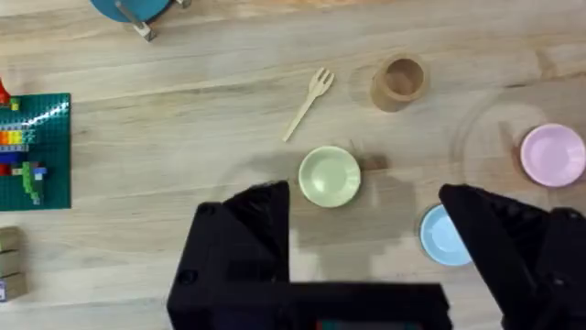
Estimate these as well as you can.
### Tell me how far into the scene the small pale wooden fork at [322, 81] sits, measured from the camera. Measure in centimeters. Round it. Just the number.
45

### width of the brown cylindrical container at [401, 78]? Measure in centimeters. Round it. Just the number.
7

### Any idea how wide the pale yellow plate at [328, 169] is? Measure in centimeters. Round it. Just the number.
8

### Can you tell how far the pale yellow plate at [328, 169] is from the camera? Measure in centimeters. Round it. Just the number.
44

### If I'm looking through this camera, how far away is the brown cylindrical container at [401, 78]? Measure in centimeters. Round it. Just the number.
43

